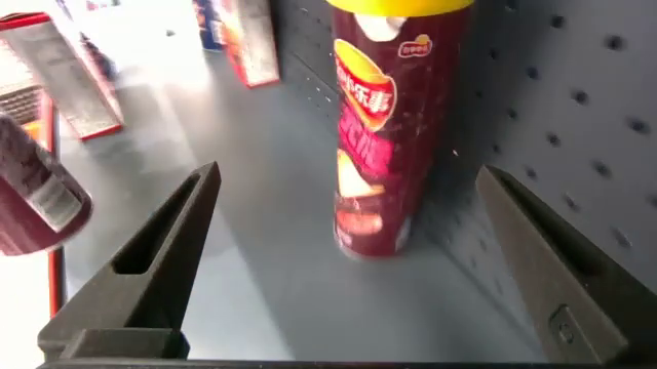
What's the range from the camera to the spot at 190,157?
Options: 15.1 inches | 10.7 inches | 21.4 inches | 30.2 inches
15.1 inches
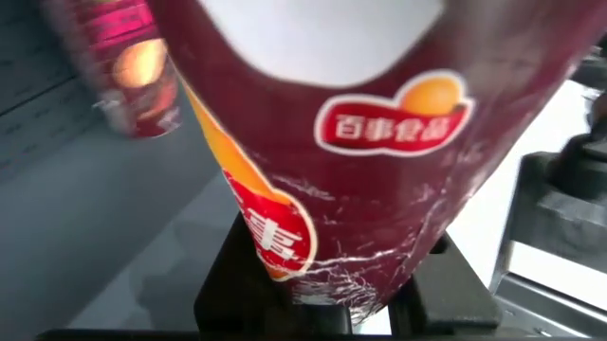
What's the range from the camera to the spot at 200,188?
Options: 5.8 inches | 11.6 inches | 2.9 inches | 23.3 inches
11.6 inches
